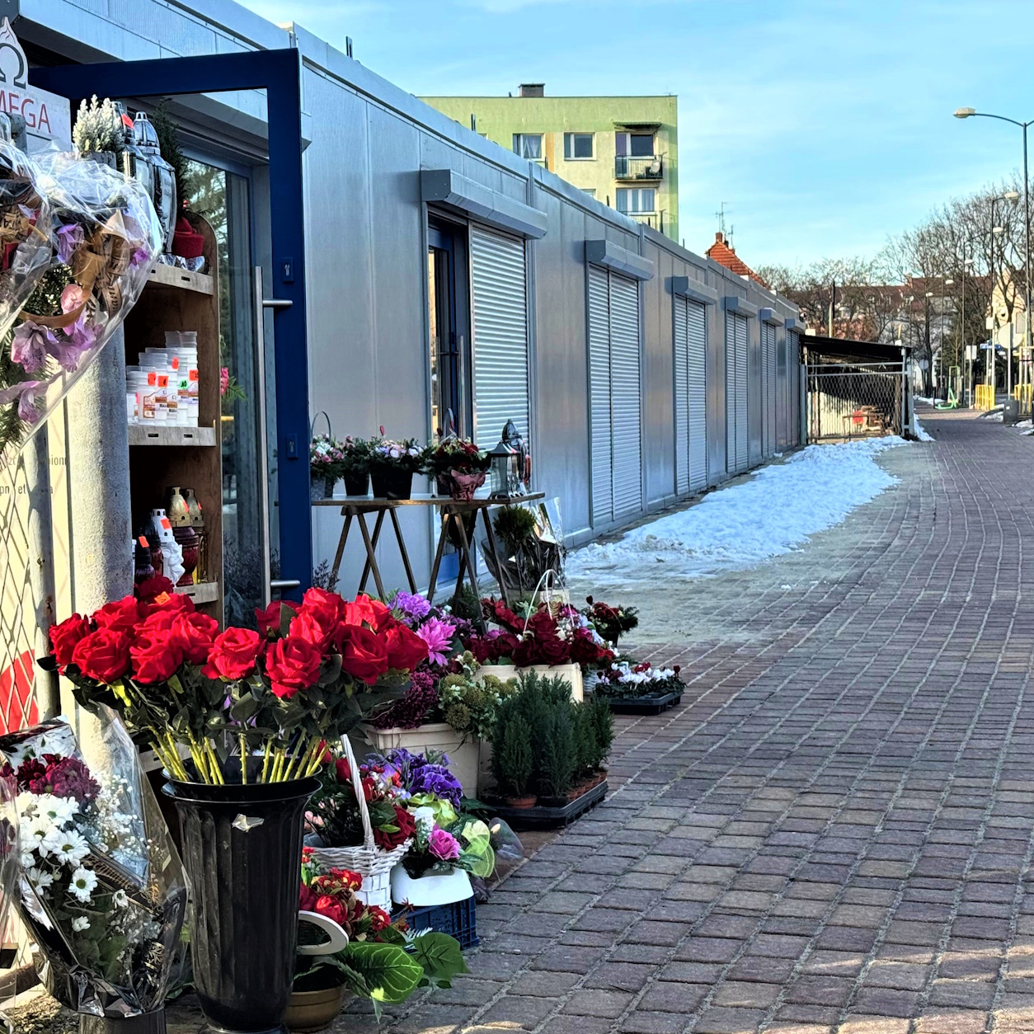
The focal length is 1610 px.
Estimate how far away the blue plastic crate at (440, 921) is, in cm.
468.0
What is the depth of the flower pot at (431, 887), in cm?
461.7
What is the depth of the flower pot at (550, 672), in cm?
686.3
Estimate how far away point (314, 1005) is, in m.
4.090
